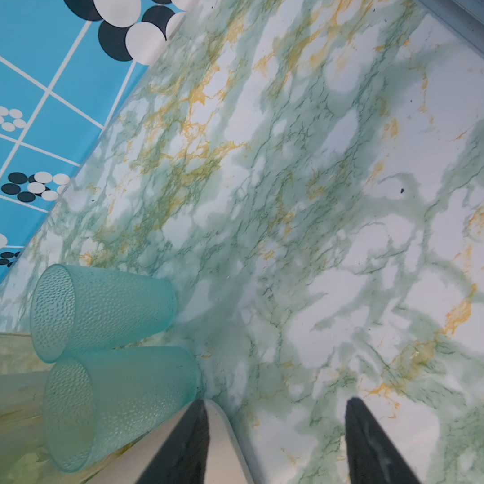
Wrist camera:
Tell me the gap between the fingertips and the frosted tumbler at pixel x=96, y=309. That's about 22.5 centimetres.
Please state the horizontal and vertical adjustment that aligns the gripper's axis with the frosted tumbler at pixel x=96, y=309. The gripper should go 15.1 centimetres to the left and 7.8 centimetres down.
